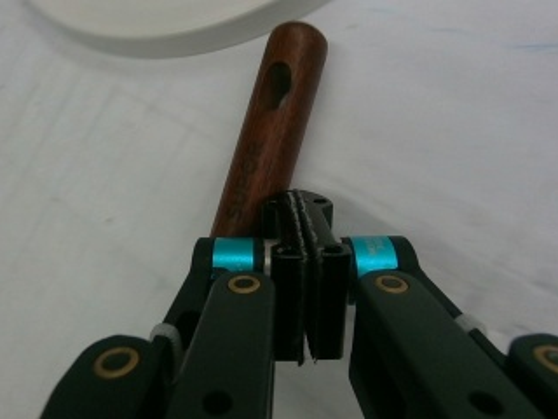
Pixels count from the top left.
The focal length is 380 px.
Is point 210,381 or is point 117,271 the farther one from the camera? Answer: point 117,271
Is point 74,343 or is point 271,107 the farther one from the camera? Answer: point 74,343
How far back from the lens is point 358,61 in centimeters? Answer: 11
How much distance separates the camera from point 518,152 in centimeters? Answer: 10
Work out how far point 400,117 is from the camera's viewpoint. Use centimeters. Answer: 11
